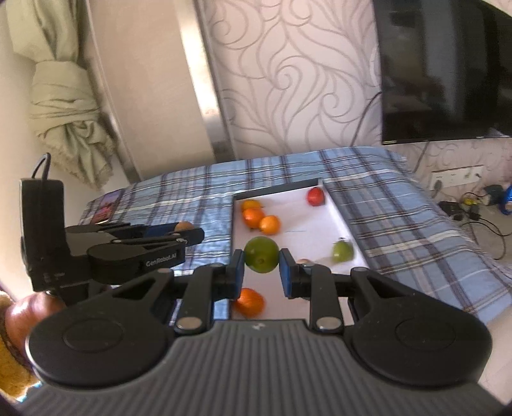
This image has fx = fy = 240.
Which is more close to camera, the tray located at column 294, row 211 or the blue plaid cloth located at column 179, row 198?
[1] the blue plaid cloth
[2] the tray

2

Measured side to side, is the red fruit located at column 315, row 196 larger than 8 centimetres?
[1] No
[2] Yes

1

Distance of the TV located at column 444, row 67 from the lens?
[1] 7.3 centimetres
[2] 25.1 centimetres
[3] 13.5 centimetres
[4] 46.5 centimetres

4

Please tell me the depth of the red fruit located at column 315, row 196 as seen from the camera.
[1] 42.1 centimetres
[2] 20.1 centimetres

1

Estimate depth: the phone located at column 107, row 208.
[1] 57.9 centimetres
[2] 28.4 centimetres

1

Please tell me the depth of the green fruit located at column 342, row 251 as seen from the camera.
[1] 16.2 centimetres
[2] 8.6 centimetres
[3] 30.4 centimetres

3

